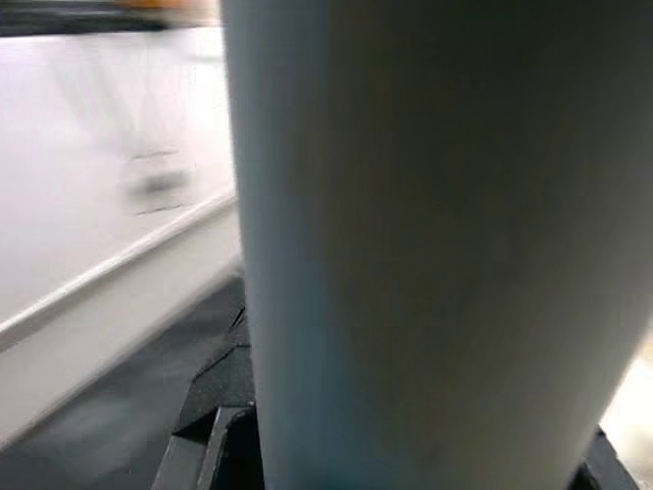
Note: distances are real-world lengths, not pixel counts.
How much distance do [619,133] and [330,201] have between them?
30 millimetres

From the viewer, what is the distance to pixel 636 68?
0.039 m

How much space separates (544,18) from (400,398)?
46 mm

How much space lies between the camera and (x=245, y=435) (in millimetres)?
65

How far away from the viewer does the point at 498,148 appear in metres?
0.040

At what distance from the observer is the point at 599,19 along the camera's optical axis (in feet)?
0.121

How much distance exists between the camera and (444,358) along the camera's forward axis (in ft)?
0.167

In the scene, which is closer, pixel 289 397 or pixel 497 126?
pixel 497 126

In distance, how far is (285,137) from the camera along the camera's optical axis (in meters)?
0.047

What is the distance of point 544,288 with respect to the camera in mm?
46

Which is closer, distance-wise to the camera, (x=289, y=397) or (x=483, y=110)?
(x=483, y=110)

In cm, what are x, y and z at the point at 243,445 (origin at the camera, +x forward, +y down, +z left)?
(6.4, 3.2, 1.3)

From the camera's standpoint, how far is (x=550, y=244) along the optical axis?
0.044 metres

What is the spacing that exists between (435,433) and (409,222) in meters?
0.032

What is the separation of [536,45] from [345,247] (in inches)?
1.09

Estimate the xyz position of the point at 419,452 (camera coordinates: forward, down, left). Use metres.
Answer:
(0.059, 0.031, -0.014)

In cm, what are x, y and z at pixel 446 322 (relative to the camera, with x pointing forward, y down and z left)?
(4.9, 1.0, -1.4)

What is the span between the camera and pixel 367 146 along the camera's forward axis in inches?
1.70
